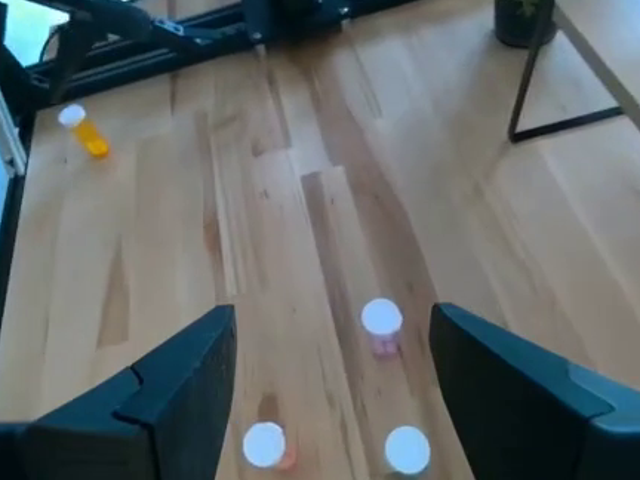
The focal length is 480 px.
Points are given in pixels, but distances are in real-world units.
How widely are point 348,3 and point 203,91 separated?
0.203 metres

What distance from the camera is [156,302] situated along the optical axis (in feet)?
1.429

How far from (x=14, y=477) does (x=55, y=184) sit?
1.895 ft

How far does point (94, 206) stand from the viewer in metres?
0.507

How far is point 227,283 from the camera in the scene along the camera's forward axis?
0.435 m

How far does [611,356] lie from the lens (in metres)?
0.358

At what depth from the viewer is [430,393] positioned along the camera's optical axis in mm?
363

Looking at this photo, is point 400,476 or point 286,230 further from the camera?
point 286,230

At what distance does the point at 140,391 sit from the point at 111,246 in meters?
0.452

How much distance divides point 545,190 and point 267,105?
30.2 centimetres

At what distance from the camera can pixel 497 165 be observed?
0.457 m

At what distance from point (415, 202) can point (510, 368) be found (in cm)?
38.3

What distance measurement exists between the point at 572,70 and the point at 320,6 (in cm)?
28.9

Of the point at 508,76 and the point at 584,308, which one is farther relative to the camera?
the point at 508,76

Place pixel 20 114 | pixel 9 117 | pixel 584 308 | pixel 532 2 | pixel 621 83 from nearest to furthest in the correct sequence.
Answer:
pixel 621 83
pixel 584 308
pixel 532 2
pixel 9 117
pixel 20 114

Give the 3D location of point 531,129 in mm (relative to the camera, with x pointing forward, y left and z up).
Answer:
(469, -202, 106)

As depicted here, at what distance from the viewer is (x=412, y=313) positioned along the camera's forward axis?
0.396 m

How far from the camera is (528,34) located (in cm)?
50.7

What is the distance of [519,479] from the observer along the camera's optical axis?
0.241 ft

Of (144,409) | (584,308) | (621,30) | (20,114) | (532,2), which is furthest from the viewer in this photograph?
(20,114)

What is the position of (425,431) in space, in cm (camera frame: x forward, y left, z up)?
(35.0, -7.6, -13.9)

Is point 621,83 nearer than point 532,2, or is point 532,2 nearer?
point 621,83

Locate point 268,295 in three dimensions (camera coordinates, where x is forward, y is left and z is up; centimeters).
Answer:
(42.3, 4.6, -4.9)
